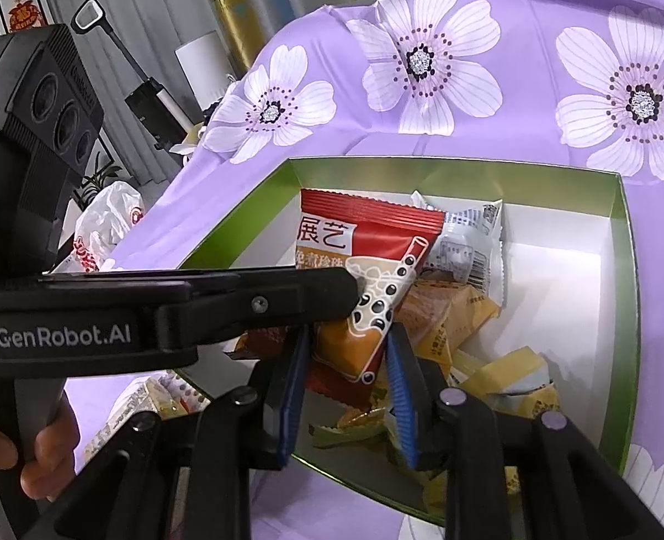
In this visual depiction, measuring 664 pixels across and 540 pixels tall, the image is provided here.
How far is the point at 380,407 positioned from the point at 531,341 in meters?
0.106

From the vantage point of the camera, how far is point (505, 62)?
1.043 feet

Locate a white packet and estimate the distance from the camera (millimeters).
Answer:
(469, 239), 193 millimeters

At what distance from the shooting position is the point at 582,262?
192 mm

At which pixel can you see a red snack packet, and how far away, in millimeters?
(370,234), 127 millimeters

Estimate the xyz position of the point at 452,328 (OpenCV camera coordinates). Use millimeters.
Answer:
(60, 30, 160)

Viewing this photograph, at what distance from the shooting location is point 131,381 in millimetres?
262

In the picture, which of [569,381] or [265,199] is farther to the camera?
[265,199]

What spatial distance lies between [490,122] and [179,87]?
142.4 cm

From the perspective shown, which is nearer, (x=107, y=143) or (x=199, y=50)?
(x=199, y=50)

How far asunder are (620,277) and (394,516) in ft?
0.550

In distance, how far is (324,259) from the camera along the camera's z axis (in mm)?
136

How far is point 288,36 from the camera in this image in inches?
19.85

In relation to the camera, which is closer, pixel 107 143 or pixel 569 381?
pixel 569 381

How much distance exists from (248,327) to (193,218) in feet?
1.242

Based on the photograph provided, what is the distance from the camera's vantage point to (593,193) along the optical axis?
16.2cm

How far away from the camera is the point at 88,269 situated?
2.312 ft

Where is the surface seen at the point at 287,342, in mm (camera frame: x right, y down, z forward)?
(-14, 23, 105)

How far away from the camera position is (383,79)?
0.416 meters

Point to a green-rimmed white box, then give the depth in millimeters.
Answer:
[623, 228], 129 millimeters
